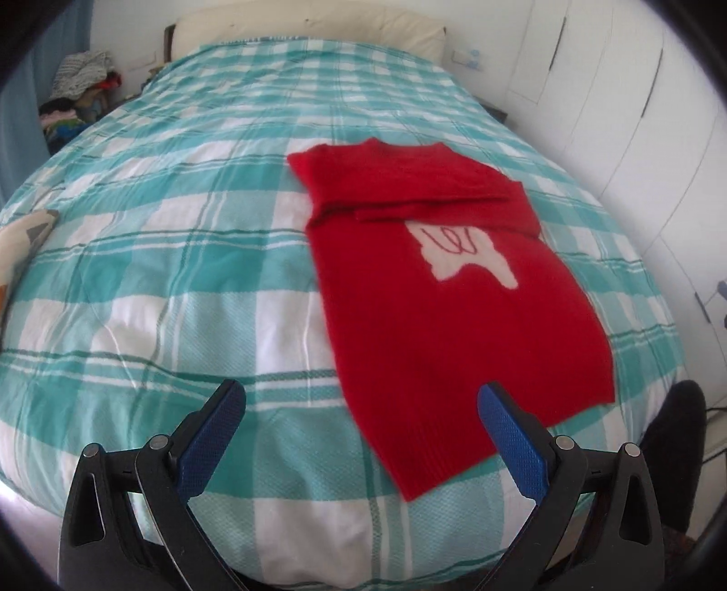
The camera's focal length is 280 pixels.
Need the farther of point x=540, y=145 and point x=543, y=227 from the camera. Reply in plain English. That would be point x=540, y=145.
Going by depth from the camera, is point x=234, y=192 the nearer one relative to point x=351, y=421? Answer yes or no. No.
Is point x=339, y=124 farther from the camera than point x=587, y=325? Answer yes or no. Yes.
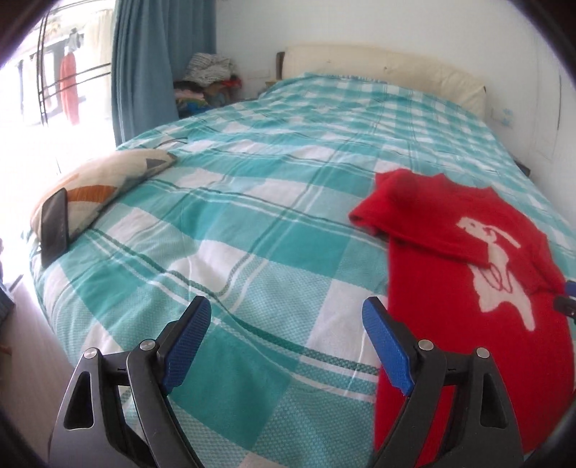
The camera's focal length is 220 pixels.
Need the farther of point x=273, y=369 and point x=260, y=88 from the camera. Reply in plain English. That would be point x=260, y=88.
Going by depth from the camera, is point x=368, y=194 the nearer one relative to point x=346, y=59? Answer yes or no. Yes.
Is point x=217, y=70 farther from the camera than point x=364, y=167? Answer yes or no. Yes.
